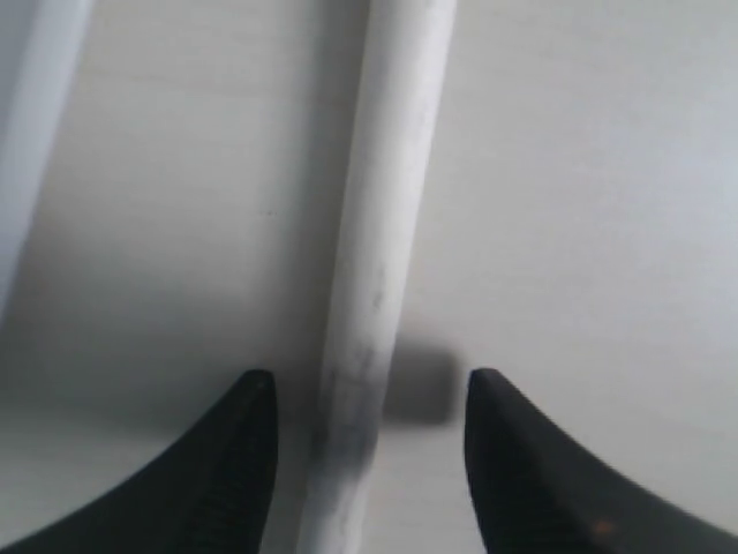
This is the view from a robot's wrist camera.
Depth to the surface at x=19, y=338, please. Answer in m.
0.114 m
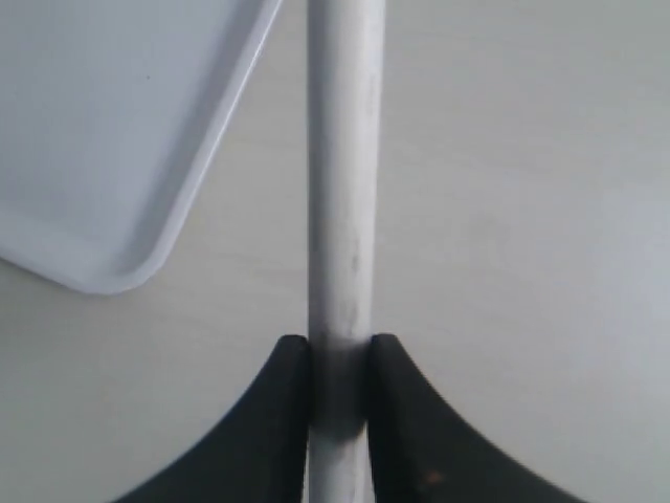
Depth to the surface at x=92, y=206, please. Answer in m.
0.228 m
